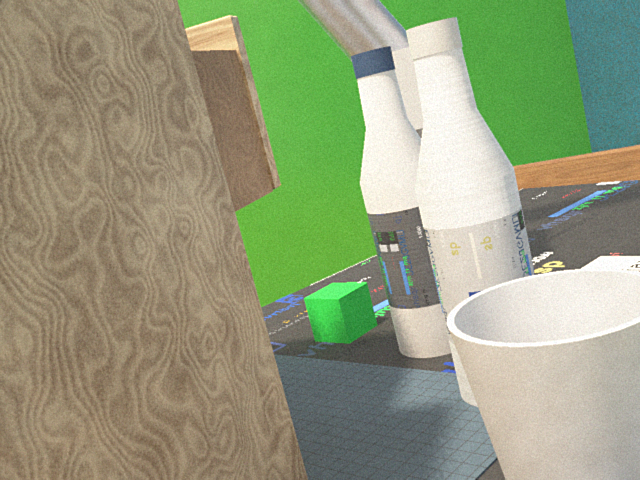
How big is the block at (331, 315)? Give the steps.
Physical span: about 5.7 cm
Edge pixels: (310, 321), (372, 305)
Apparent span = sqrt((372 - 310)^2 + (321 - 305)^2) = 64 px
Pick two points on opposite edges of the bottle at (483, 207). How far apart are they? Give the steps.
Physical span: about 5.8 cm
Edge pixels: (422, 221), (519, 200)
Apparent span = sqrt((519 - 422)^2 + (221 - 200)^2) = 99 px
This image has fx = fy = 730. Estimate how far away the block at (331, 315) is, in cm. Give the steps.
Depth = focal length * physical span / apparent span = 730 * 5.7 / 64 = 65.0 cm
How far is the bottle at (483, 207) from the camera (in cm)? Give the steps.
Depth = focal length * physical span / apparent span = 730 * 5.8 / 99 = 42.8 cm
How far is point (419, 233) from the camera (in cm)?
53.1
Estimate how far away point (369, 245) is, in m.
3.867
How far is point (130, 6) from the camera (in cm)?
30.8
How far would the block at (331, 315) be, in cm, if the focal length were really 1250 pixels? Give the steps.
Depth = focal length * physical span / apparent span = 1250 * 5.7 / 64 = 111.3 cm
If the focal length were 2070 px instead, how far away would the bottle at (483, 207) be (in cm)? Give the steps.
Depth = focal length * physical span / apparent span = 2070 * 5.8 / 99 = 121.3 cm
